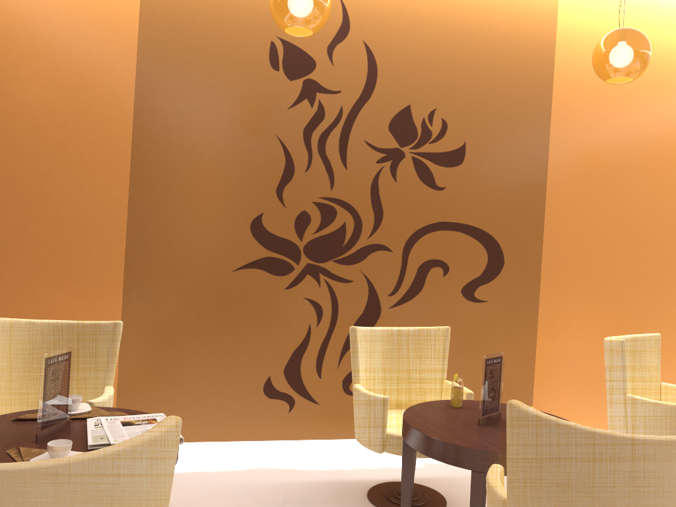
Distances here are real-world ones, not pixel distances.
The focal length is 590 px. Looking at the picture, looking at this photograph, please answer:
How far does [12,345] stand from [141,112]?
1665 millimetres

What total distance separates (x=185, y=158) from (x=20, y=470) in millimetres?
2962

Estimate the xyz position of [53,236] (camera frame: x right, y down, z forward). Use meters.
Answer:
(-1.83, -0.11, 3.76)

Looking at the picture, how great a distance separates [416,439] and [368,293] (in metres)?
1.71

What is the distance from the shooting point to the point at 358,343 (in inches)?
139

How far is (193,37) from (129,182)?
3.49 ft

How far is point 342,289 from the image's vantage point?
4.23 metres

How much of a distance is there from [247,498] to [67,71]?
2.88 m

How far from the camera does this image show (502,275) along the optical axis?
4528mm

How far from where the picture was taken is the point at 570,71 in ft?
15.2

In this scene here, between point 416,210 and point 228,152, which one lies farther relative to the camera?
point 416,210

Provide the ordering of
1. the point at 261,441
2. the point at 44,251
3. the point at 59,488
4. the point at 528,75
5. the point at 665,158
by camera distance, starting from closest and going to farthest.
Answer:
1. the point at 59,488
2. the point at 44,251
3. the point at 261,441
4. the point at 528,75
5. the point at 665,158

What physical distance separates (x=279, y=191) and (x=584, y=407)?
2999 mm

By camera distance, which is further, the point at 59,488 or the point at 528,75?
the point at 528,75

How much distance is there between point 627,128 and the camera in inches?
188

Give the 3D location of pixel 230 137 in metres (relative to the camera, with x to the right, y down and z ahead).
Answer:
(-0.74, -0.79, 4.01)

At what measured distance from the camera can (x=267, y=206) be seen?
161 inches

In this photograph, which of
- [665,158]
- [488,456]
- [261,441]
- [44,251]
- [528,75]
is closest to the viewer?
[488,456]

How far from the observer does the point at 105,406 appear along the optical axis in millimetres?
2895

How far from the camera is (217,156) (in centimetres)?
399

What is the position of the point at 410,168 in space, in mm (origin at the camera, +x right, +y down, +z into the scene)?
(534, -627, 4328)

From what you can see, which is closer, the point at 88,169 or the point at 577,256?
the point at 88,169

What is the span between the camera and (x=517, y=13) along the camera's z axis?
4.51 m
